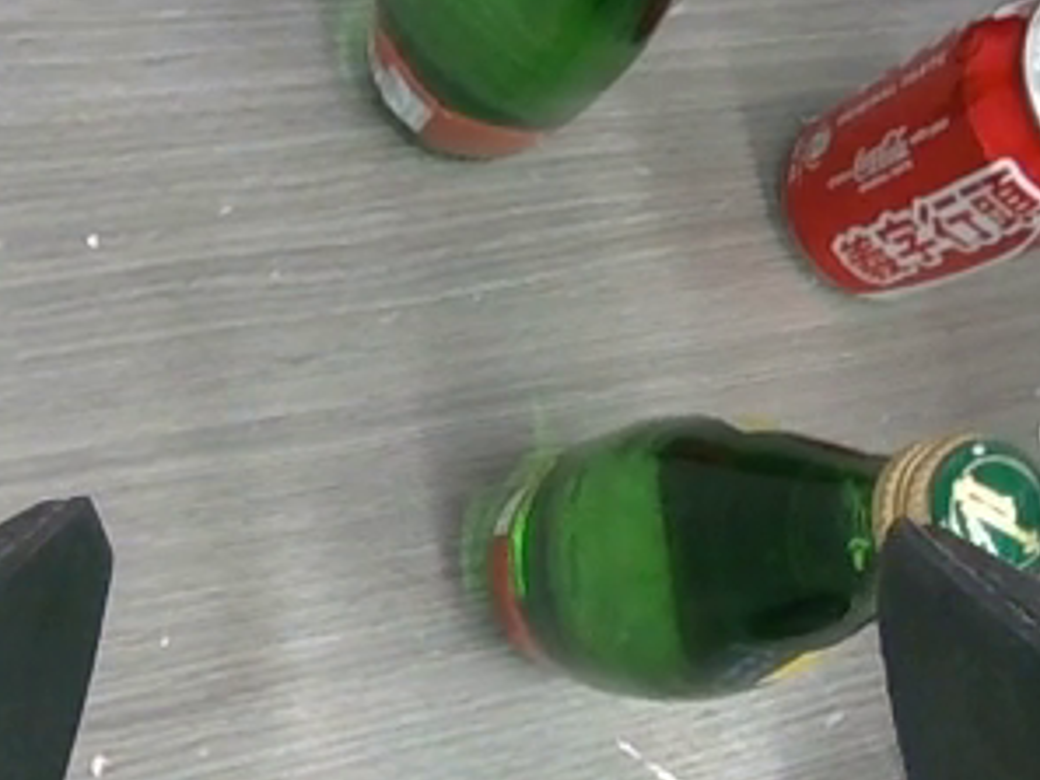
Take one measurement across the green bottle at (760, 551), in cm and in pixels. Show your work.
True span ≈ 5.4 cm
Endpoints: (751, 686), (770, 431)
Span in the image = √((770 - 751)² + (686 - 431)²) = 256 px
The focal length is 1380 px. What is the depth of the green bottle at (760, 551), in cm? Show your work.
Distance = focal length · true span / span in the image = 1380 · 5.4 / 256 = 29.1 cm
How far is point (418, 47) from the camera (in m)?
0.35
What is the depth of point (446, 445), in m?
0.39
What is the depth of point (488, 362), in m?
0.40
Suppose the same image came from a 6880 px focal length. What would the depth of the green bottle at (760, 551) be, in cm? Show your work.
Distance = focal length · true span / span in the image = 6880 · 5.4 / 256 = 145.1 cm
